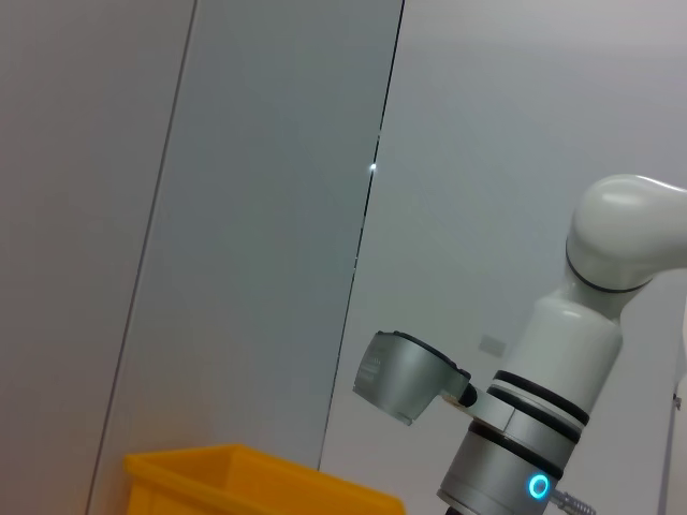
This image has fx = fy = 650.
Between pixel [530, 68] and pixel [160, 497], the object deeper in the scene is pixel [530, 68].
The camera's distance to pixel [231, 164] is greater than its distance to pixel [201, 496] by 129 mm.
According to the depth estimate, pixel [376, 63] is 863 mm from the camera.
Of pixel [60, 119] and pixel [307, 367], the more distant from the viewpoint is pixel [307, 367].
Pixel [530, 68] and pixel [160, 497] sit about 659 mm from each other.
